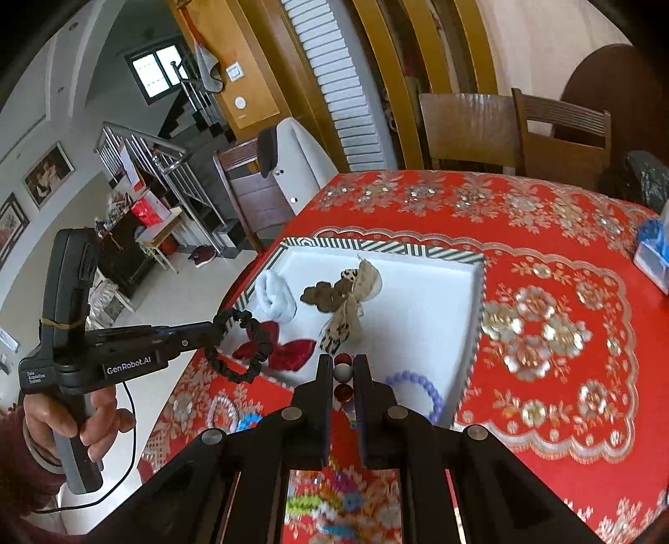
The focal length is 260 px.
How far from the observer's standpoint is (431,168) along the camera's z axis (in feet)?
3.167

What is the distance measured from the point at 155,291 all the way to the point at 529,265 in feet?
9.798

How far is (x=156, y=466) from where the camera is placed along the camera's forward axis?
26.4 cm

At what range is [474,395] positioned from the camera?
224 millimetres

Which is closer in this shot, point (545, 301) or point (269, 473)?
point (269, 473)

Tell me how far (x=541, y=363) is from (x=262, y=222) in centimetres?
107.2

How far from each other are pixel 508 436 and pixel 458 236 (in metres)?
0.297

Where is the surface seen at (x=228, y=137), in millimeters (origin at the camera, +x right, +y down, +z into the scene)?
(-1416, -2077, 2680)

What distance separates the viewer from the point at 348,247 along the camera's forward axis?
39.2 centimetres

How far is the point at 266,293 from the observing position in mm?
355

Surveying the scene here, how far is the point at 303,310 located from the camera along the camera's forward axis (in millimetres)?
369

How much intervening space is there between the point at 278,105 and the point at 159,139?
1543mm

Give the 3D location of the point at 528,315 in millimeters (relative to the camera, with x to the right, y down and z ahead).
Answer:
(233, 22, 252)

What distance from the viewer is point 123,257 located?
2.347m

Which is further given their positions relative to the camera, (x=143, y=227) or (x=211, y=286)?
(x=143, y=227)

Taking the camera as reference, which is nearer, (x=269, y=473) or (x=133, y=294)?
(x=269, y=473)

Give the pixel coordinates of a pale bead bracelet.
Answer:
[222,412]

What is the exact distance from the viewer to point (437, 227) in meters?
0.396
